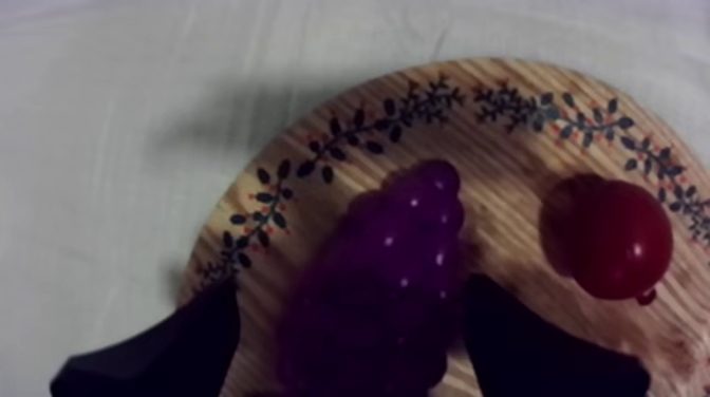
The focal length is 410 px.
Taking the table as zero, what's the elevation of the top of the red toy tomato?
The top of the red toy tomato is 4.7 cm above the table.
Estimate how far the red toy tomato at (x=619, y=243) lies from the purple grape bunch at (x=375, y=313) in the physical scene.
The red toy tomato at (x=619, y=243) lies at a distance from the purple grape bunch at (x=375, y=313) of about 8.9 cm.
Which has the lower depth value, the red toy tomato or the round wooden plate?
Measured from the camera, the closer of the red toy tomato and the round wooden plate is the red toy tomato.
